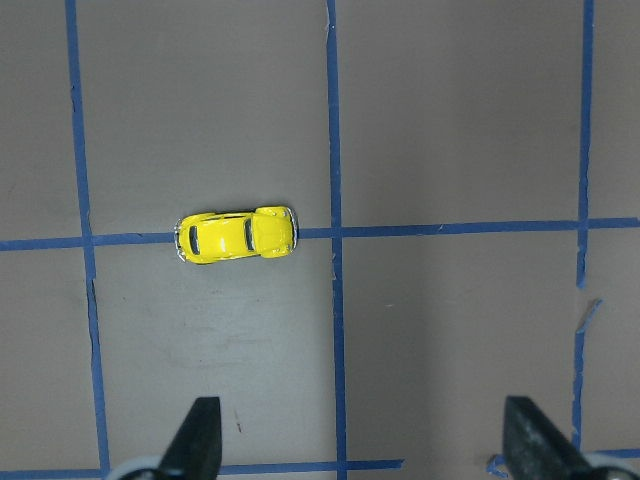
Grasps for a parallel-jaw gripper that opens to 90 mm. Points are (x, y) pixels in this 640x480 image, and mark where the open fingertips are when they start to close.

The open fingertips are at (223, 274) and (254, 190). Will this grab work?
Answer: Yes

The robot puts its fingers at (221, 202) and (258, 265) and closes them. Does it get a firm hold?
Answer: Yes

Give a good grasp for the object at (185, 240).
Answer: [[232, 202], [240, 266]]

